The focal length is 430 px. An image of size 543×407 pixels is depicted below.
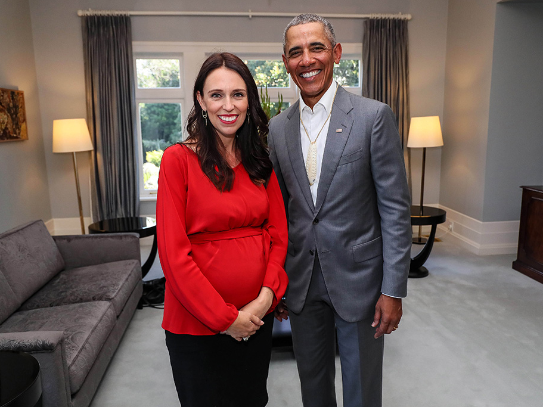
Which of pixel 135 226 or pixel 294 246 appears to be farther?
pixel 135 226

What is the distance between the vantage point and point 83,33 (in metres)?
4.73

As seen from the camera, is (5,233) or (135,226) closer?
(5,233)

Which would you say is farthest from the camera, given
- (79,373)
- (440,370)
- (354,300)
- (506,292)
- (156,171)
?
(156,171)

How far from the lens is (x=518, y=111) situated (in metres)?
4.41

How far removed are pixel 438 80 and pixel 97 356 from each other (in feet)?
15.9

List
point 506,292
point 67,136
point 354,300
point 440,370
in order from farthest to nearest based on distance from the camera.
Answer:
point 67,136, point 506,292, point 440,370, point 354,300

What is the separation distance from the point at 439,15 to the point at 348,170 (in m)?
4.70

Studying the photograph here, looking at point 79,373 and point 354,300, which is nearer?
point 354,300

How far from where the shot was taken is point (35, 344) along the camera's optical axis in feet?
5.36

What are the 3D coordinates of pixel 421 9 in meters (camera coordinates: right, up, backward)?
(1.78, 2.31, -5.14)

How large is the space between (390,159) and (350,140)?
0.14m

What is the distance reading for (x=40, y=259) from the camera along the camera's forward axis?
108 inches

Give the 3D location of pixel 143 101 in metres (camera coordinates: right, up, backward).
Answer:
(-1.51, 1.21, -5.13)

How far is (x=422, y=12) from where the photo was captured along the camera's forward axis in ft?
16.9

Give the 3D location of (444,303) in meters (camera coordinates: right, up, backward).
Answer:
(1.33, -0.77, -3.32)

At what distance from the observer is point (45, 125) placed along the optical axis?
4.93 meters

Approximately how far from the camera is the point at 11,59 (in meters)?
4.21

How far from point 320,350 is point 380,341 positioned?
22 centimetres

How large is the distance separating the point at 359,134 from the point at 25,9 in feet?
15.2

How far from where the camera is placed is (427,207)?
14.4ft

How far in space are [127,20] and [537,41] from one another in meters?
4.27

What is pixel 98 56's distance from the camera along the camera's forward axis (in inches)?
187
